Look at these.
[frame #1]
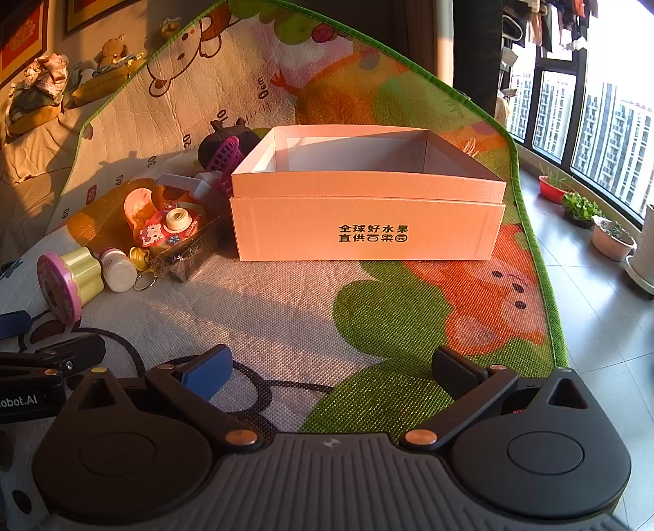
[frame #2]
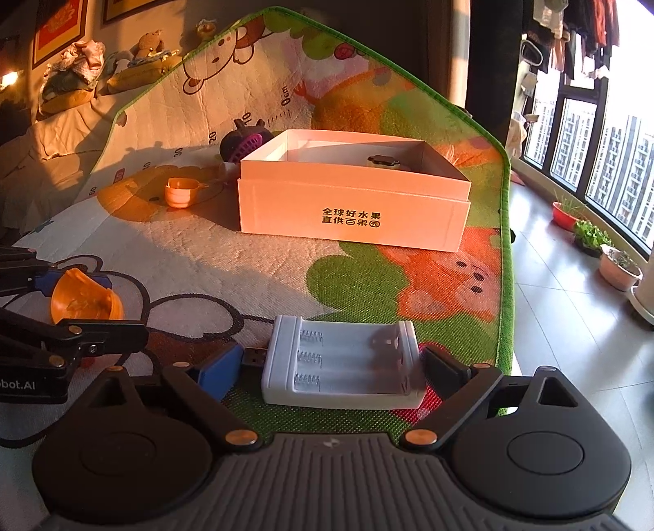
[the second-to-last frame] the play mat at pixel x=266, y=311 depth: 18 cm
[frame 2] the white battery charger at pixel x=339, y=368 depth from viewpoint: 13 cm
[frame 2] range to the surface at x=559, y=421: 5 cm
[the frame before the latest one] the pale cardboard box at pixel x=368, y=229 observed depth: 20 cm
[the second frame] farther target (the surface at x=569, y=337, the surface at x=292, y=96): the surface at x=569, y=337
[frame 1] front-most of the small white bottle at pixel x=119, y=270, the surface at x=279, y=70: the small white bottle at pixel x=119, y=270
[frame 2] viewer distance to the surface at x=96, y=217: 28 cm
